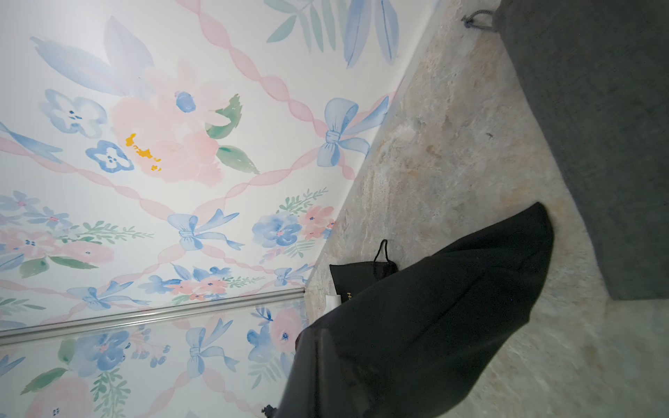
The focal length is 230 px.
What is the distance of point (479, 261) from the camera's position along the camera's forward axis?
234 mm

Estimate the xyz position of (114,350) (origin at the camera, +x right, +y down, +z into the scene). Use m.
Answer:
(-0.670, 0.433, 0.767)

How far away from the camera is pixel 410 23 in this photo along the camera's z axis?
1.131 ft

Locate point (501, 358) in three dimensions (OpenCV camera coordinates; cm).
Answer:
(19.6, 15.0, 25.2)

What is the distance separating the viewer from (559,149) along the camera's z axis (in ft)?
0.647

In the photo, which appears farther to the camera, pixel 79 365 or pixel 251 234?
pixel 79 365

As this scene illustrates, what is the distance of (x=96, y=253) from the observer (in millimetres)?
580

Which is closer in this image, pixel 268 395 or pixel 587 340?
pixel 587 340

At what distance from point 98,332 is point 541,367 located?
1.135 metres

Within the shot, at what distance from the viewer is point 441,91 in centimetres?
32.3

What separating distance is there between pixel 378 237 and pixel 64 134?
0.554m

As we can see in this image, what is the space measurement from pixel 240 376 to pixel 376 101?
2.889 feet

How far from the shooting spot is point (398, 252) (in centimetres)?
41.2

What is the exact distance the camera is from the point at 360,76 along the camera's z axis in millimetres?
384

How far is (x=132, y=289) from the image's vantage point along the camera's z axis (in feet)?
2.354

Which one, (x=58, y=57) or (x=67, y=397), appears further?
(x=67, y=397)

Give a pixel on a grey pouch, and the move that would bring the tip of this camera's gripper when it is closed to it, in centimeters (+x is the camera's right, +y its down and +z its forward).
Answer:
[597, 126], offset (19.9, -10.6, 7.4)

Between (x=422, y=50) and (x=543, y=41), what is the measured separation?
0.174 metres
